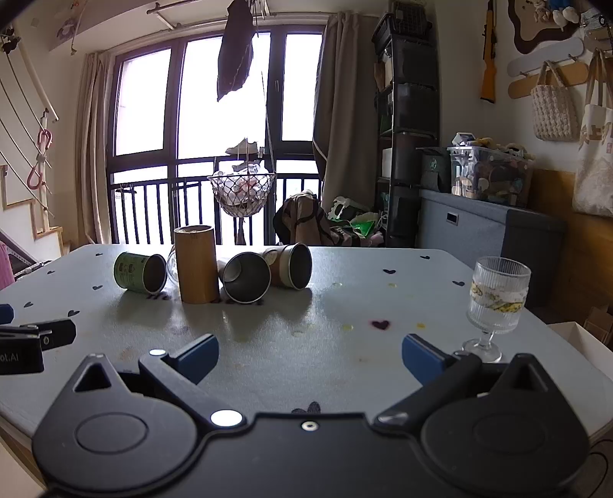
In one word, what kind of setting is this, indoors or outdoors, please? Indoors
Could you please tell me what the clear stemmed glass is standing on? The table
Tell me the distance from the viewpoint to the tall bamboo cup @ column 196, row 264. 422 mm.
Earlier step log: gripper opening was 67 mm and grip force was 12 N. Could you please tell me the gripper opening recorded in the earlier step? 67 mm
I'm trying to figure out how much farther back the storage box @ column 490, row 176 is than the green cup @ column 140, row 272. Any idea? 480 mm.
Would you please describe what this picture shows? A gripper faces a light-coloured table holding several cups and a stemmed glass, with a bright window, curtains and storage containers in the background.
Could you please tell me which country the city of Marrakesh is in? Morocco
